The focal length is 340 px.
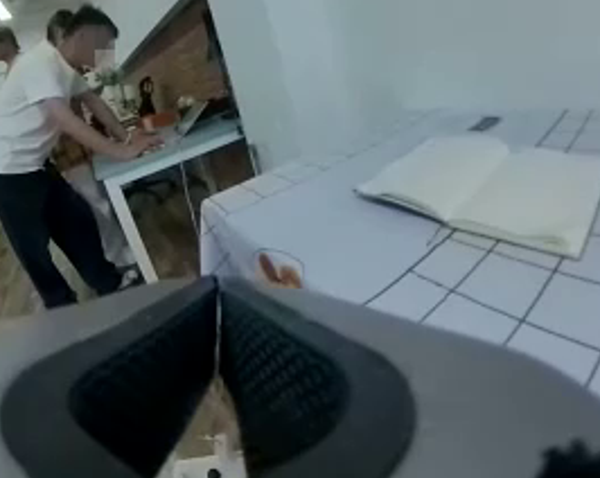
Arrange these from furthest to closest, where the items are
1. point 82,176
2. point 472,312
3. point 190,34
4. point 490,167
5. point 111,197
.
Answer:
point 190,34
point 82,176
point 111,197
point 490,167
point 472,312

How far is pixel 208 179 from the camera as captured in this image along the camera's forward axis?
8.475 feet

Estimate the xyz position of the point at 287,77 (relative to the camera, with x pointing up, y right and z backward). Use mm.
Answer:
(458, -23, -913)

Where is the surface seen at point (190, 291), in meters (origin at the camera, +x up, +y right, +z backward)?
(-0.018, -0.034, -0.112)

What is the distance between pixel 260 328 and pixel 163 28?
2451mm

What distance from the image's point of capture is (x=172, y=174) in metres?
3.26

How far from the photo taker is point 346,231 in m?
0.46

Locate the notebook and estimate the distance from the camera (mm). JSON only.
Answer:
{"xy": [497, 190], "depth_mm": 423}

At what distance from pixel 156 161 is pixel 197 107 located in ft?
1.34

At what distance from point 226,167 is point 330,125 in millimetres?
1338

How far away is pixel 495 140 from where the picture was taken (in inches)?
20.24

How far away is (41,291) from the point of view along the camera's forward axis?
1408mm

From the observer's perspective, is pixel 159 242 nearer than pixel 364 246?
No

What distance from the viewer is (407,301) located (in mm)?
335

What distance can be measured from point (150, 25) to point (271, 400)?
2.57 m

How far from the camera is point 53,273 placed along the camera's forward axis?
1.40 metres

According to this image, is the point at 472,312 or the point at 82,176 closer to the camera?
the point at 472,312

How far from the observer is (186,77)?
212.4 cm
